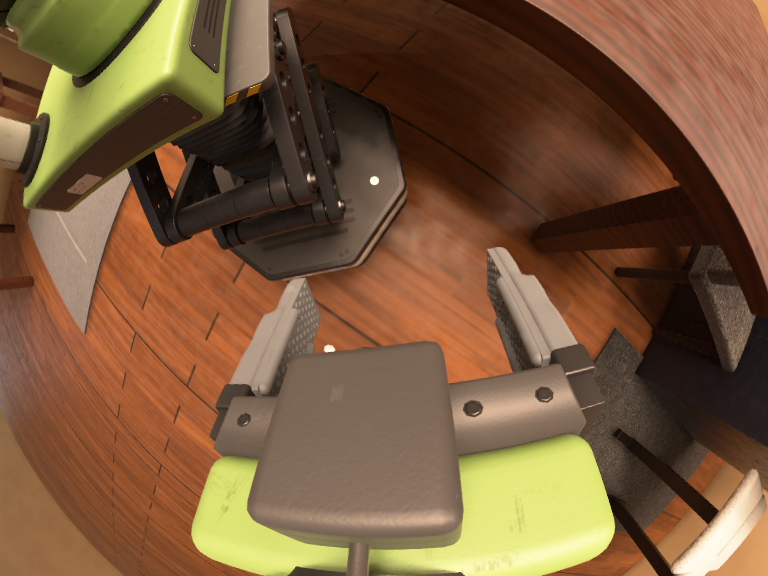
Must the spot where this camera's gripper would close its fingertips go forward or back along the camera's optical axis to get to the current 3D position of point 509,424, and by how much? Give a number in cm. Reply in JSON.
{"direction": "back", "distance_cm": 10.1}

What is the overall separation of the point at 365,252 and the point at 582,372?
2.285 feet

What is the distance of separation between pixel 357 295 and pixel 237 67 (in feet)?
2.507

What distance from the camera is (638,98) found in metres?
0.153

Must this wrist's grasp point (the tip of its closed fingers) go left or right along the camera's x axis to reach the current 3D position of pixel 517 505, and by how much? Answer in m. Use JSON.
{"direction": "right", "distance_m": 0.017}

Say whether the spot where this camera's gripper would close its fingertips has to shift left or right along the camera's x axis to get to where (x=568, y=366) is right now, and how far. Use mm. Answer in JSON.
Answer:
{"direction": "right", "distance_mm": 46}

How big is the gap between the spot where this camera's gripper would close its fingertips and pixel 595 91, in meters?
0.262

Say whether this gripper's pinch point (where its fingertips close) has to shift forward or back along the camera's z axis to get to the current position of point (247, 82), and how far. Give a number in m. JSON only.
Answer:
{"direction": "forward", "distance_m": 0.049}

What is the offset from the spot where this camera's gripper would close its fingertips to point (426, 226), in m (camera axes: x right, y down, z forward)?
(0.123, -0.187, 0.741)

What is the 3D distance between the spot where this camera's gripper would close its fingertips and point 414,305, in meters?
0.770

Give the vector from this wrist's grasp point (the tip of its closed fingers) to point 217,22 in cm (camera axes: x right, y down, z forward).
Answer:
(-16.2, -24.5, 1.0)

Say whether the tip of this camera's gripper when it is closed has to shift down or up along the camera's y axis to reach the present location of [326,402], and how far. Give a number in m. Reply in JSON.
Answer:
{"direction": "down", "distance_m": 0.021}

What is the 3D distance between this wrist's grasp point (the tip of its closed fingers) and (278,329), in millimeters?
67

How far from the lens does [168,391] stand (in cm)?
103.2

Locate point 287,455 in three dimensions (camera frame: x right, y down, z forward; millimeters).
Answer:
(-15, 26, 39)

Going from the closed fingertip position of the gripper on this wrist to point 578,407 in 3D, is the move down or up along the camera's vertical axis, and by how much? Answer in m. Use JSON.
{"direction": "down", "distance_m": 0.029}

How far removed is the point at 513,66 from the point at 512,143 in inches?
13.48

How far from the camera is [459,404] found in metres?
0.065

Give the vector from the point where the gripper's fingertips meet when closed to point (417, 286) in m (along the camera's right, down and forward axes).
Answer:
(0.095, -0.003, 0.758)

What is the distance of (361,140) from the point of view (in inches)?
25.68
